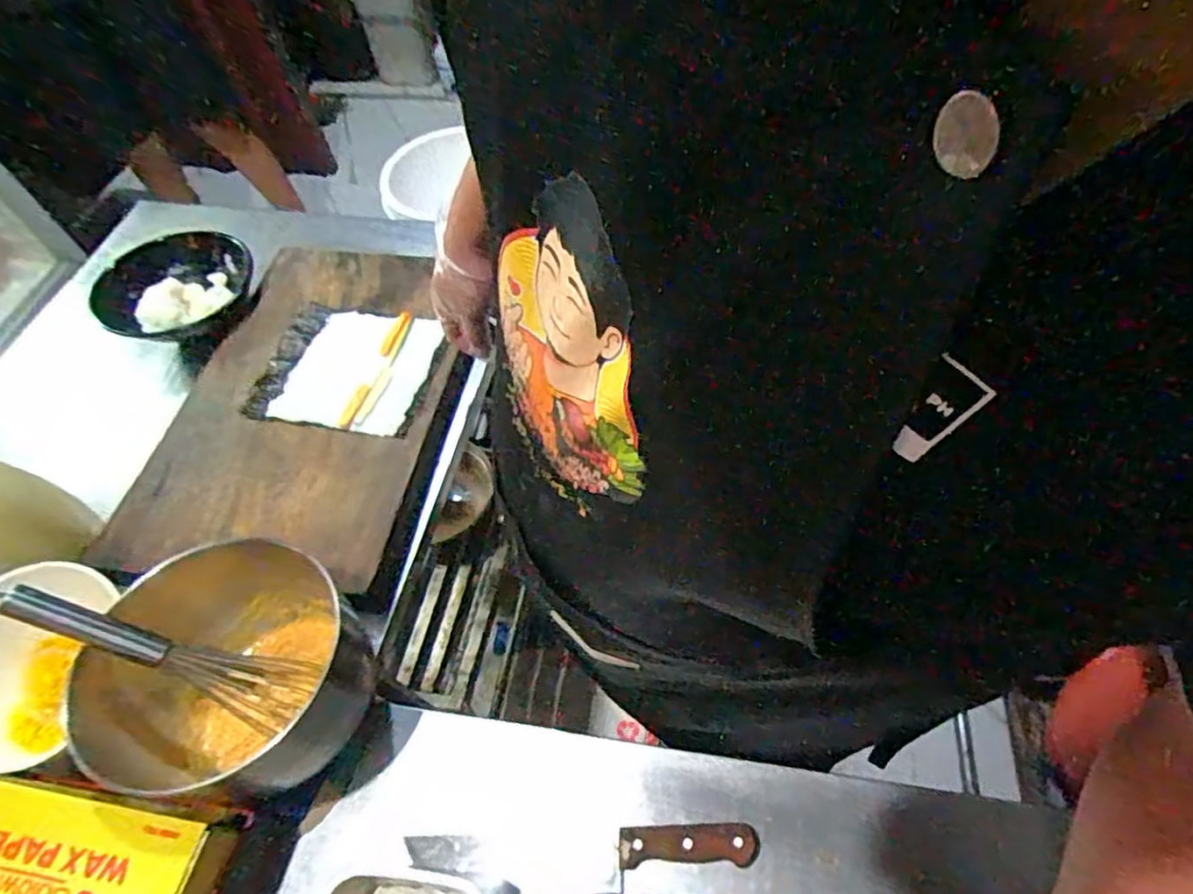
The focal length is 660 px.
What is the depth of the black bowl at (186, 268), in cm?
88.6
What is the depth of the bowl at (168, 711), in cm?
59.4
